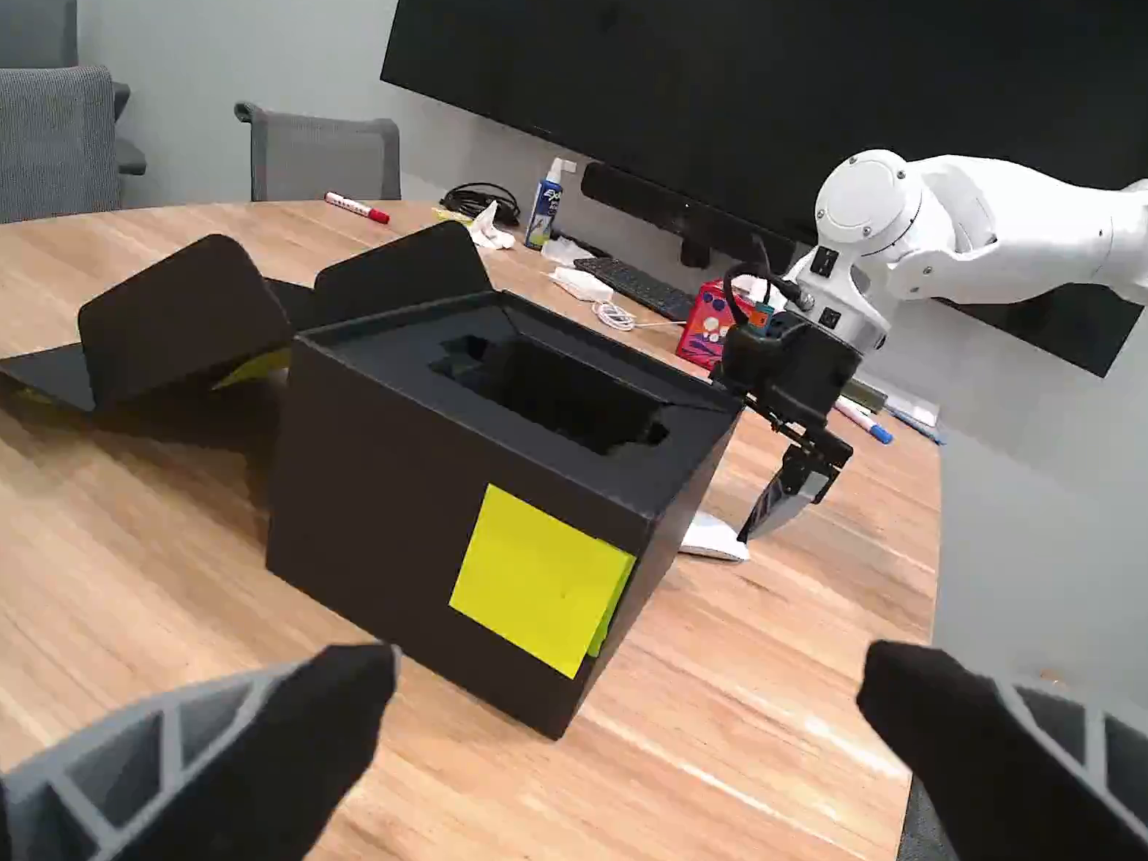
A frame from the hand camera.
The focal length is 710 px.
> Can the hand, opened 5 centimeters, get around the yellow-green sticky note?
No.
